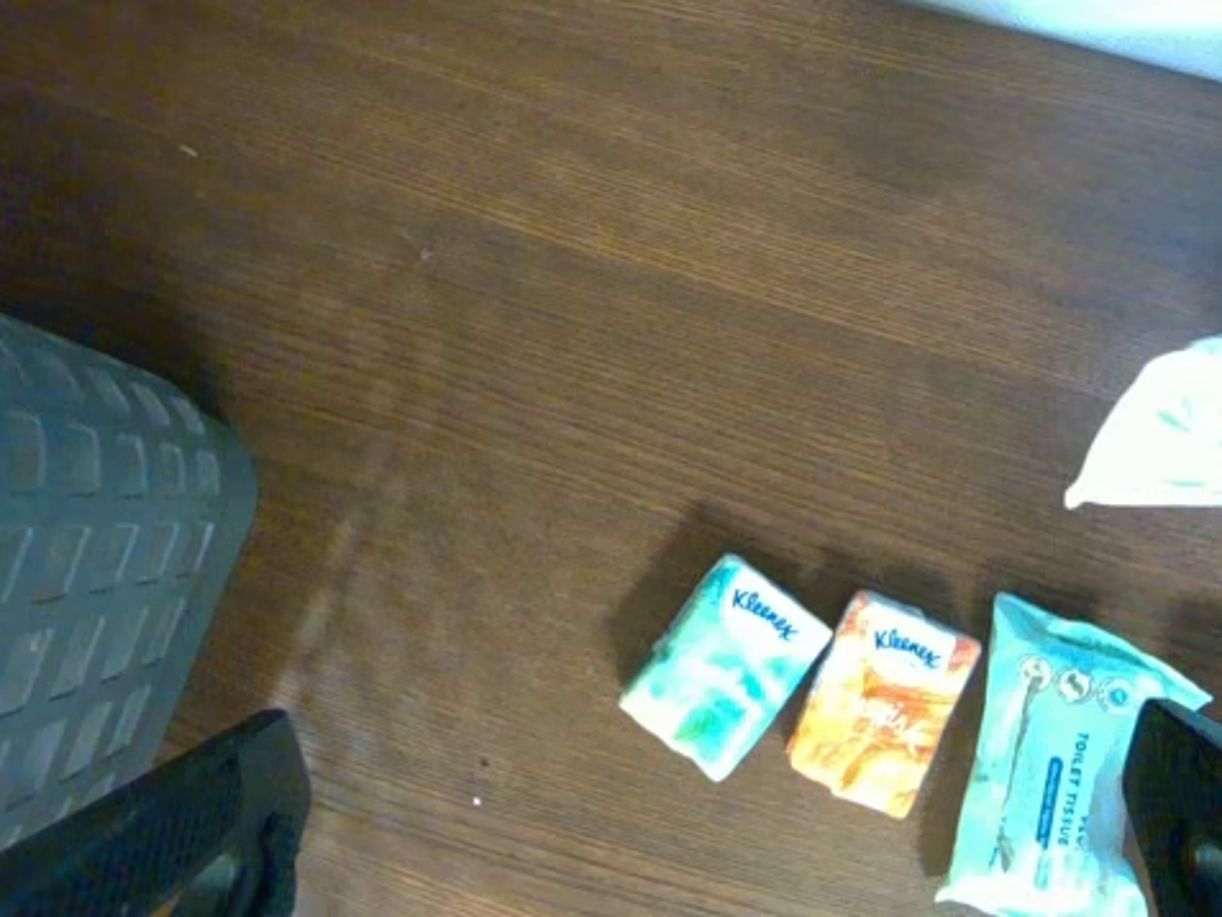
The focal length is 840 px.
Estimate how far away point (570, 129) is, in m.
0.379
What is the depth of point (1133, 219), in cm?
36.2
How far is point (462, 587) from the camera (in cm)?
36.5
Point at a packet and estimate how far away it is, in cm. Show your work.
Pixel: (746, 639)
Edges: (669, 745), (779, 591)
Span in the image = √((779 − 669)² + (745 − 591)²) = 189 px
Real span ≈ 7.5 cm
Depth = focal length × real span ÷ span in the image = 840 × 7.5 ÷ 189 = 33.3 cm
